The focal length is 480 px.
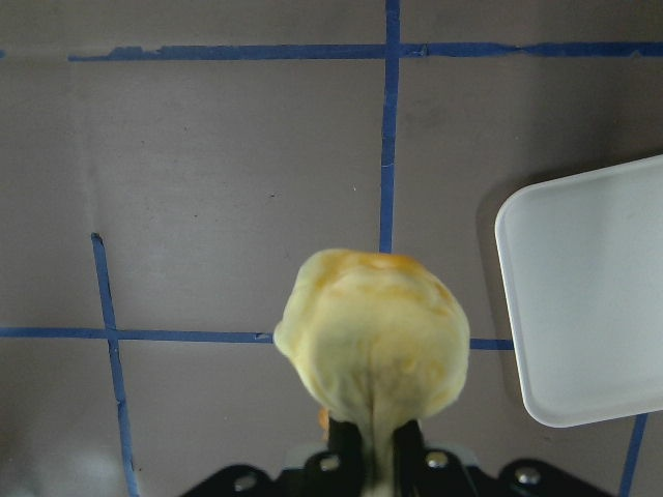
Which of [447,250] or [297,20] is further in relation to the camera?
[447,250]

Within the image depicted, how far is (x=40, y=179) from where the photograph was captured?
40.1 cm

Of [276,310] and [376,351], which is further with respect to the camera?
[276,310]

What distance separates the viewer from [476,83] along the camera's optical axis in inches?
14.14

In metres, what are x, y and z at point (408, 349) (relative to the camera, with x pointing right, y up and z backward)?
(0.023, -0.031, -0.147)

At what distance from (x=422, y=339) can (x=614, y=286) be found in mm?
320

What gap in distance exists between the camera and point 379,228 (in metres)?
0.396

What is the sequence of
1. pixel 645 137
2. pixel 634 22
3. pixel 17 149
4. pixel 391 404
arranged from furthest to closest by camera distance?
pixel 17 149 → pixel 645 137 → pixel 634 22 → pixel 391 404

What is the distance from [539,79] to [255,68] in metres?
0.212

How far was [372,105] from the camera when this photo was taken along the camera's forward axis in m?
0.368

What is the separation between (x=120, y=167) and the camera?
1.292 feet

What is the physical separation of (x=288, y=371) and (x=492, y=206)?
0.752 ft

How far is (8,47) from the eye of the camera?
371 mm

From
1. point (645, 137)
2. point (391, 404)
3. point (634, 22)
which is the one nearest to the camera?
point (391, 404)

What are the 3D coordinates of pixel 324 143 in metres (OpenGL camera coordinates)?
(-0.007, 0.083, -0.379)

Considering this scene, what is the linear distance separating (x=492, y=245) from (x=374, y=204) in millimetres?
103

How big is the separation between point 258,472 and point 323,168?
0.299m

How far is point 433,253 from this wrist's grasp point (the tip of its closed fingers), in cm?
25.5

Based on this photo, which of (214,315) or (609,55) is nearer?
(609,55)

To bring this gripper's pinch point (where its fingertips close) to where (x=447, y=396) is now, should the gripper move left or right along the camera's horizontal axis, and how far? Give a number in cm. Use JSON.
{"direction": "right", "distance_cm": 2.3}

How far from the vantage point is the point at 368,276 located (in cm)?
15.9

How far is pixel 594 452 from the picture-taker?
17.57 inches

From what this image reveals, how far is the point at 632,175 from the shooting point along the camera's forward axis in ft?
1.212

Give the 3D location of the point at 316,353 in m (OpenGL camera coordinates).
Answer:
(-0.005, -0.033, -0.150)

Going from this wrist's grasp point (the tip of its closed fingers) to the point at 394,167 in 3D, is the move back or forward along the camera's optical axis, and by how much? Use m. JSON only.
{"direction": "forward", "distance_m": 0.221}

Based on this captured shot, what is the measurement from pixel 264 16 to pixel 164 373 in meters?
0.321

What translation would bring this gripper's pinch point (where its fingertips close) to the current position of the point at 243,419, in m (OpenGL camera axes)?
(-0.097, -0.106, -0.298)
